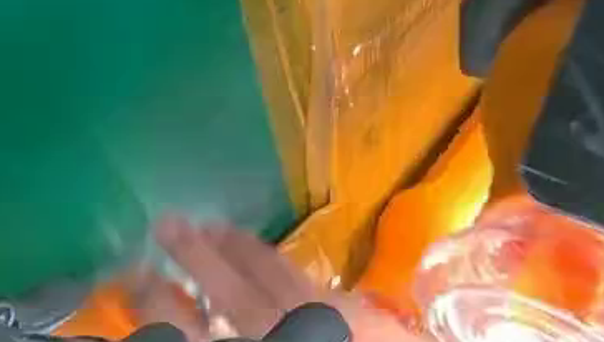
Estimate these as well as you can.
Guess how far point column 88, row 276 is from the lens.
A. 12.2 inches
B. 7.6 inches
A
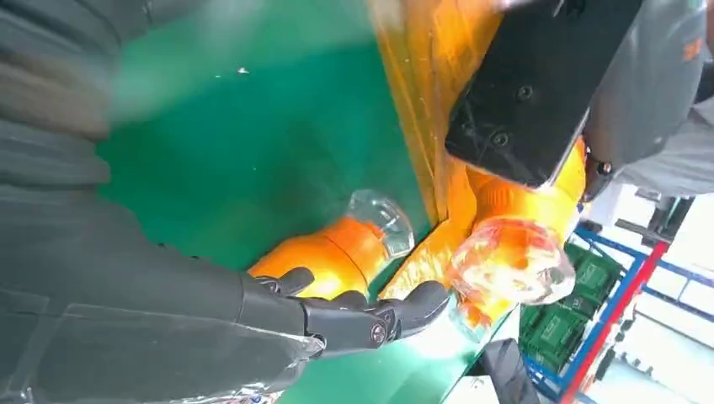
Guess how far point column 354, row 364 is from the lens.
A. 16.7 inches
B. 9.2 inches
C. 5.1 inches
A
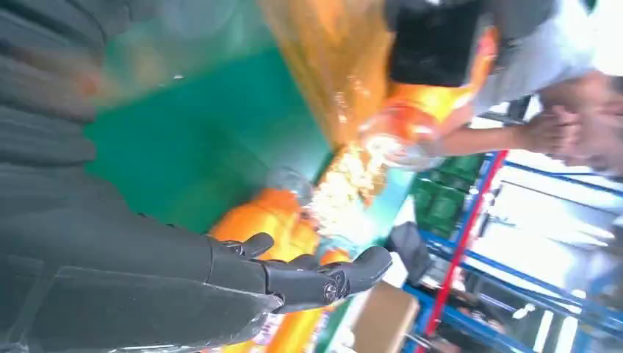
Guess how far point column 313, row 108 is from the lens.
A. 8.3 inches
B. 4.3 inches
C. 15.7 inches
C
